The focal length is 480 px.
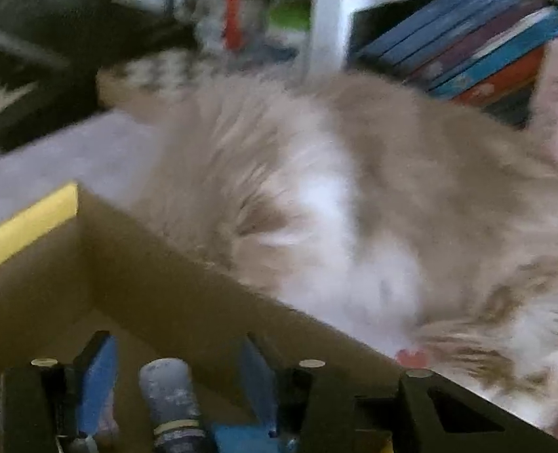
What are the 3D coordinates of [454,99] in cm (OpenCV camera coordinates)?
(22.3, -15.4, 57.0)

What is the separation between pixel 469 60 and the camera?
53.9 centimetres

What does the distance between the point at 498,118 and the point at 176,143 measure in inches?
15.16

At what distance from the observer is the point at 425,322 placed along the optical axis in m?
0.357

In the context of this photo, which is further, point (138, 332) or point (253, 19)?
point (253, 19)

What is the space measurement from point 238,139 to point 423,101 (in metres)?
0.182

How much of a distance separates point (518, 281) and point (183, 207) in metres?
0.249

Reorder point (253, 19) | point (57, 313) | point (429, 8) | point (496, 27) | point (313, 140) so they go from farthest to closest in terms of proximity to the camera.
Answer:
point (253, 19), point (429, 8), point (496, 27), point (313, 140), point (57, 313)

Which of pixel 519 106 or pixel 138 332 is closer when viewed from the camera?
pixel 138 332

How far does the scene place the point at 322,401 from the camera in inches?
3.15

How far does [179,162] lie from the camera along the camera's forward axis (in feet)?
1.160

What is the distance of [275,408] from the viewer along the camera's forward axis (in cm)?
9.3

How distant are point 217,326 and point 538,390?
0.778 feet

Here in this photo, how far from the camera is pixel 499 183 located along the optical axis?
0.360 m

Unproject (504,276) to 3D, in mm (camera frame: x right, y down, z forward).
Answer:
(168, 36, 333)

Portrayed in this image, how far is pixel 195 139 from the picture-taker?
36.1 centimetres

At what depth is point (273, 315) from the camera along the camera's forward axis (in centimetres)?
23.4

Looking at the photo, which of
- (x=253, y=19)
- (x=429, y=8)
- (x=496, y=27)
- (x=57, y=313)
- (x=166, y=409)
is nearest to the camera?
(x=166, y=409)

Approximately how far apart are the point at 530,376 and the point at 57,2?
3.215ft

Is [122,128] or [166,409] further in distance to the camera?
[122,128]

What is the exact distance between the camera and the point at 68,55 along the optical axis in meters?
0.652

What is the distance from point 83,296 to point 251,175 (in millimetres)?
148

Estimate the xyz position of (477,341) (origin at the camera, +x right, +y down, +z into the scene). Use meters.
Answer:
(0.149, 0.082, 0.334)
